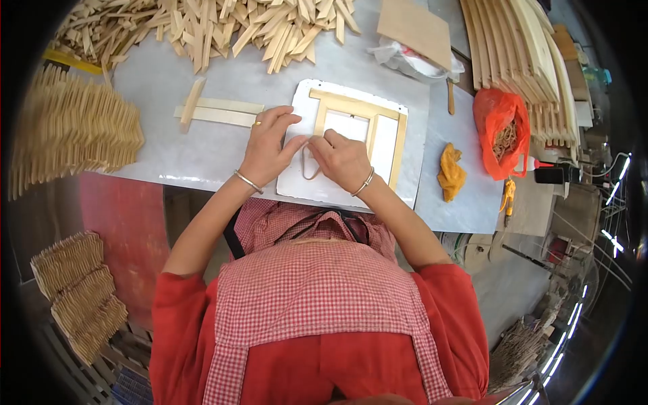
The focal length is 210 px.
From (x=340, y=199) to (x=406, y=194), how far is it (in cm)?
15.0

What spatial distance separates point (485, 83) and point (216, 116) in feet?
2.149

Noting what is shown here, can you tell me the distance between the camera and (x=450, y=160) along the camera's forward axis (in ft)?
1.326

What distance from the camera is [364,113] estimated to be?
0.362 m

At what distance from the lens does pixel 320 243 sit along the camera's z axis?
0.835ft

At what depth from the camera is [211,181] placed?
0.342 meters

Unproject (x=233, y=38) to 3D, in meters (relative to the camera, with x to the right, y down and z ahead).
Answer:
(-0.175, -0.313, 0.278)

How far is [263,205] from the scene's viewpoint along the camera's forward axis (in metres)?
0.410

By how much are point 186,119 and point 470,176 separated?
2.250 feet

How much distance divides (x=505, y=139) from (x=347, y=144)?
526 millimetres

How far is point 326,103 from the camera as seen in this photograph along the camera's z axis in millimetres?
345

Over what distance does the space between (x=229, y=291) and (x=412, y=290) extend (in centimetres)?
21.6

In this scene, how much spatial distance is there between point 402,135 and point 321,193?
202 mm

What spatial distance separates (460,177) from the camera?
40.6cm

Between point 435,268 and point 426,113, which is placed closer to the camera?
point 435,268

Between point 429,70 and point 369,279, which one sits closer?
point 369,279

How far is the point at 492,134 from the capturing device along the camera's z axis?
38.2 centimetres

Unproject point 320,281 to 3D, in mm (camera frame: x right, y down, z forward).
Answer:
(-4, 80, 197)

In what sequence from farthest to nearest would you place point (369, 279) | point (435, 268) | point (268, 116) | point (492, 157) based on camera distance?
point (492, 157) > point (268, 116) > point (435, 268) > point (369, 279)

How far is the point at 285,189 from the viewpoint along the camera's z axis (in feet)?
1.211

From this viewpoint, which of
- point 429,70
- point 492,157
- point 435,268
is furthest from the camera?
point 492,157

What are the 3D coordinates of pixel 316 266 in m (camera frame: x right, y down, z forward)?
(-0.009, 0.070, 0.215)

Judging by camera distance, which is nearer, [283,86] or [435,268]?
[435,268]
